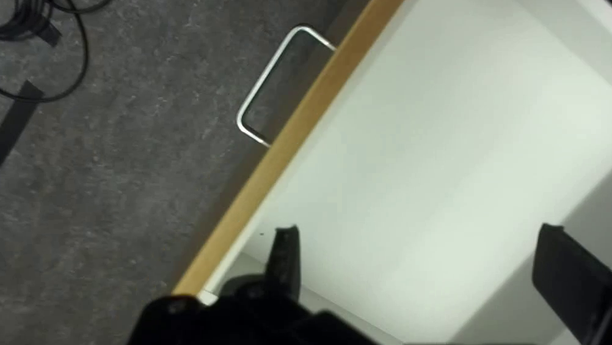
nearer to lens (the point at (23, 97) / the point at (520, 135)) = point at (520, 135)
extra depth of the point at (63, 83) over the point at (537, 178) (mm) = 667
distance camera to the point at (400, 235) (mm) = 491
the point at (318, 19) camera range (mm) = 1098
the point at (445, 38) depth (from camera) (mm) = 420
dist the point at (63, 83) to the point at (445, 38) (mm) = 1022
